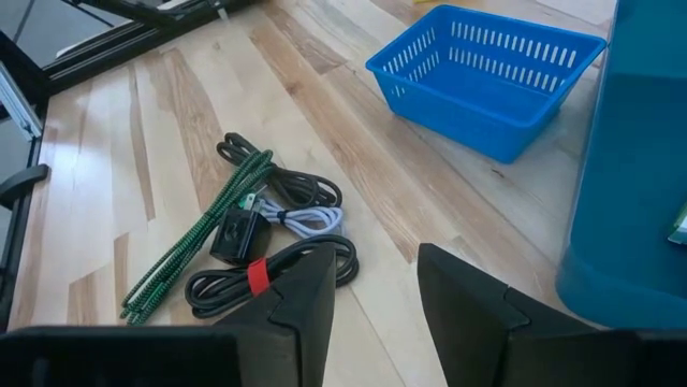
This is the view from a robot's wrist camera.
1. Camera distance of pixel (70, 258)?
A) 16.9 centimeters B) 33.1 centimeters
B
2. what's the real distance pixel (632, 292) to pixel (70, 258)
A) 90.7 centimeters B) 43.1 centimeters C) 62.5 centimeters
B
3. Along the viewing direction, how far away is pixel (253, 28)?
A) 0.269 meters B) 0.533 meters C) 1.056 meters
B
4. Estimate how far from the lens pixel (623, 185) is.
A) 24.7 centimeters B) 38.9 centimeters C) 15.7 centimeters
A
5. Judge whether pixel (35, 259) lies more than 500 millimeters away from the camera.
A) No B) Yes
A
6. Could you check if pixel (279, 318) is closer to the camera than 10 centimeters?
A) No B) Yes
B
